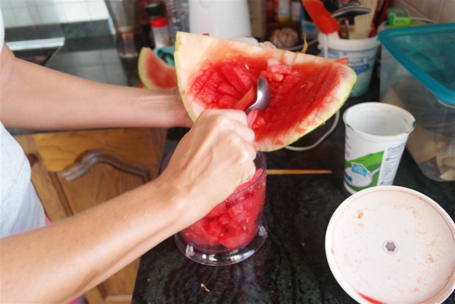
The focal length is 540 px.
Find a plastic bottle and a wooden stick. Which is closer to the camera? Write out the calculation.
Plastic bottle: pixel (160, 32), depth ≈ 124.9 cm
Wooden stick: pixel (296, 172), depth ≈ 85.9 cm
Depths: 85.9 < 124.9
Answer: wooden stick
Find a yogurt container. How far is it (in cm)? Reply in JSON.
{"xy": [374, 143], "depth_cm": 74.4}
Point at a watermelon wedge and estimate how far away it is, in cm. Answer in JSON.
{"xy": [242, 71], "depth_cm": 77.0}
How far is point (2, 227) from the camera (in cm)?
71.7
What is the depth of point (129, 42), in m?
1.270
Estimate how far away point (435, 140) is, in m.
0.795
